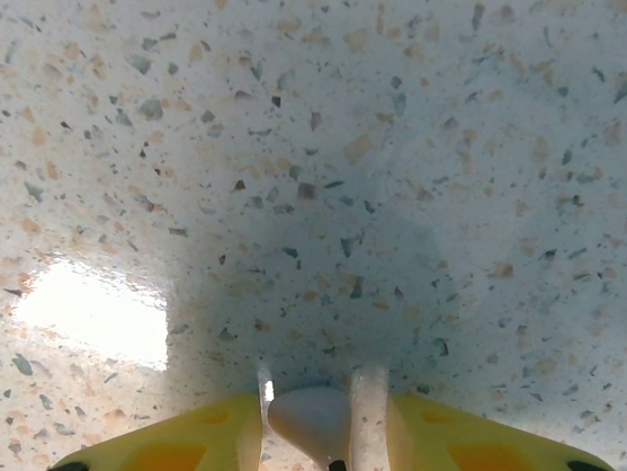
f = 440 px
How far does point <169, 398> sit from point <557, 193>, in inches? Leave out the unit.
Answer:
3.4
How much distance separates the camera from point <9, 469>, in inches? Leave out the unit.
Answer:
3.7
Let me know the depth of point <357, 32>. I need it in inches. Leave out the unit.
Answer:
2.8
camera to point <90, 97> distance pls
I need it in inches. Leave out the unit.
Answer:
2.9
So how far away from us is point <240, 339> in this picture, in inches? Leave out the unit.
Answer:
3.4
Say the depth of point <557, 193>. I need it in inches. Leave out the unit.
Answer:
3.1
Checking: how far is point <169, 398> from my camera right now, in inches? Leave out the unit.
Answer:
3.6
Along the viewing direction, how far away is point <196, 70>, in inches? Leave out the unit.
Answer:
2.8
